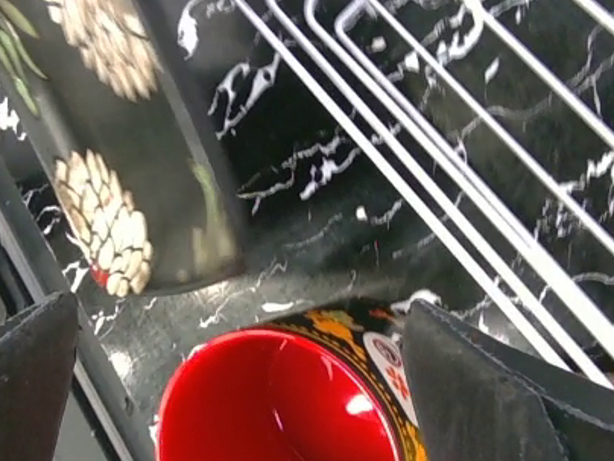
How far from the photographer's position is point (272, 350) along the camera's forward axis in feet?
1.08

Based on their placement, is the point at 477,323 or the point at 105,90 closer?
the point at 105,90

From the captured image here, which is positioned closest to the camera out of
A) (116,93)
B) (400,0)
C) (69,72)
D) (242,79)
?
(116,93)

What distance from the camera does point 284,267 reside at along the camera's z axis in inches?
13.45

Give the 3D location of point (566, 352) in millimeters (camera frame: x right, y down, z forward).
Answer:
(120, 57, 290)

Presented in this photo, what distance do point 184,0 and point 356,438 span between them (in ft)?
0.91

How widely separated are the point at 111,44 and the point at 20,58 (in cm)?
9.8

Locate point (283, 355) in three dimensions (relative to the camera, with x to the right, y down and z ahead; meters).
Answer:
(-0.014, 0.069, 0.330)

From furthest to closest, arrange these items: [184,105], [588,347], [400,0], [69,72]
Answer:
1. [400,0]
2. [588,347]
3. [69,72]
4. [184,105]

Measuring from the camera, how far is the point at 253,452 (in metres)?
0.29

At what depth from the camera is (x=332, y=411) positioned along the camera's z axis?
321 millimetres

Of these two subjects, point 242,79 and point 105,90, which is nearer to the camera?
point 105,90

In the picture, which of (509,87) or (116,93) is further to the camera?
(509,87)

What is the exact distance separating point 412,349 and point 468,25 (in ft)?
0.71

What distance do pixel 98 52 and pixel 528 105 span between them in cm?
20.0

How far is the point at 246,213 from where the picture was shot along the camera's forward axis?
35.1cm

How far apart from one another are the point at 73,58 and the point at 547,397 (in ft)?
0.72

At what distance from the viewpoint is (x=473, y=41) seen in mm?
304

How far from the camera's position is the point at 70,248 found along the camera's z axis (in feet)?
1.31

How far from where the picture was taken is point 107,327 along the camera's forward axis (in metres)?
0.39

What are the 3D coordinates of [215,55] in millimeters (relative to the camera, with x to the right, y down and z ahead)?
(-56, -106, 357)

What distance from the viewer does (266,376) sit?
1.077 feet

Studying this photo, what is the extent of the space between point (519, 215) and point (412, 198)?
0.168 feet
